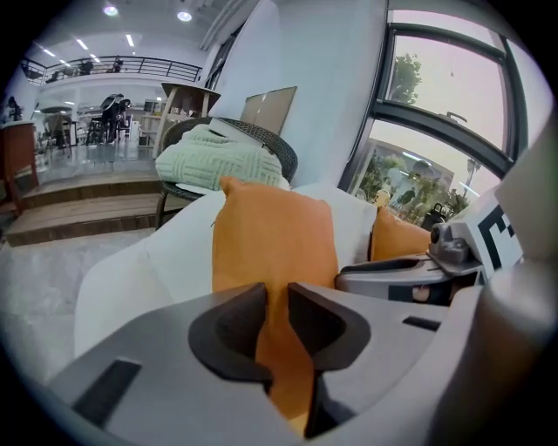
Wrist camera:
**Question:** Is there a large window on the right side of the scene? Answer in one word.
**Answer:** Yes

**Question:** What depth would a depth sensor at the camera report for the pale green knitted blanket at [221, 160] in cm?
**Answer:** 29.3 cm

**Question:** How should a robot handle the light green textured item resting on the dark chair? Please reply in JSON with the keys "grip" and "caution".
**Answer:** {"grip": "pinch a thick fold of the fabric gently", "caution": "lift slowly so it does not snag on the chair"}

**Question:** For the spot at pixel [359, 112] and the spot at pixel [200, 236], which is farther from the camera?
**Answer:** The spot at pixel [359, 112]

**Question:** What's the camera's distance to the spot at pixel [174, 237] in cm?
**Answer:** 18.2 cm

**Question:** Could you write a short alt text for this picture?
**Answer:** A gripper reaches toward an orange cushion on a white seat in a bright room with tall windows and steps.

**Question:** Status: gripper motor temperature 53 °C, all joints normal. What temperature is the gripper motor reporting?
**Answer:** The gripper motor is reporting 53 °C.

**Question:** From the spot at pixel [319, 131], how far is the pale green knitted blanket at [221, 160] in cm?
**Answer:** 49.1 cm

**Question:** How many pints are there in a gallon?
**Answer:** There are 8 pints in a gallon.

